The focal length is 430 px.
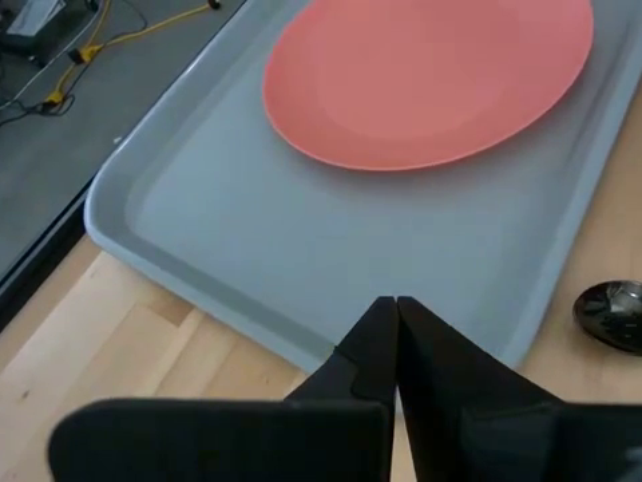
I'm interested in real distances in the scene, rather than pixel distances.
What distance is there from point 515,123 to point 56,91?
2.412 meters

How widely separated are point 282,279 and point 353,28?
0.256 m

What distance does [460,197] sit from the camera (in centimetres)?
28.5

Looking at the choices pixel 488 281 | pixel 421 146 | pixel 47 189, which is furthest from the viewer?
pixel 47 189

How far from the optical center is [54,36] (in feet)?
7.487

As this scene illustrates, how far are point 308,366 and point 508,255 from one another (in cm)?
13.6

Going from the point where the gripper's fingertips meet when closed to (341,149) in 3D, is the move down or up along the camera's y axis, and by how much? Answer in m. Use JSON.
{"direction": "up", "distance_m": 0.090}

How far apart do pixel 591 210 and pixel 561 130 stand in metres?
0.068

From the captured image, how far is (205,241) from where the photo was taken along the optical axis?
33.7 centimetres

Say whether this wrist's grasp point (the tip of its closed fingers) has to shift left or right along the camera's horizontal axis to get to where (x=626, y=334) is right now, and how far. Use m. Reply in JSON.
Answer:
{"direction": "right", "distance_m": 0.129}

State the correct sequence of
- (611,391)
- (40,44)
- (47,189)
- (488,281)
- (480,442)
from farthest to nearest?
(40,44) > (47,189) > (488,281) > (611,391) > (480,442)

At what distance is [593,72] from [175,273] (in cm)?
33.5

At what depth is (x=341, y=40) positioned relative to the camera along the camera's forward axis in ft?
1.320

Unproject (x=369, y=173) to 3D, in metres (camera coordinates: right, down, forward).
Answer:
(0.037, -0.050, 0.321)

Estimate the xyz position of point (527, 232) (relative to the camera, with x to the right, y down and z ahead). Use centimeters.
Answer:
(12.8, -0.5, 25.8)

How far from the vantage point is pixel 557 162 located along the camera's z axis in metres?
0.276

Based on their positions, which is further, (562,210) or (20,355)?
(20,355)

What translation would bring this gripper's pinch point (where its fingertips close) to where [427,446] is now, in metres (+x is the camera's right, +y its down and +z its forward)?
(0.001, 0.016, -0.034)

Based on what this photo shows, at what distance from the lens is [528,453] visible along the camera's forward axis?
0.040 m

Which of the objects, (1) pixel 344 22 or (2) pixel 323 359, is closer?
(2) pixel 323 359

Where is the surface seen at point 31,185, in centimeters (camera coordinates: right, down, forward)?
(-117.6, -22.6, 183.9)

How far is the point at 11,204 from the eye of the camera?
1.814 meters

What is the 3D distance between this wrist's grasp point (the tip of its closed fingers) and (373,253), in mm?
177

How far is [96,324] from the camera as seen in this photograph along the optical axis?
327 millimetres

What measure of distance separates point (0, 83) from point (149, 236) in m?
2.580

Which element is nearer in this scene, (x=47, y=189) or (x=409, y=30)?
(x=409, y=30)

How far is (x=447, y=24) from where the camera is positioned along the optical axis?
14.65 inches
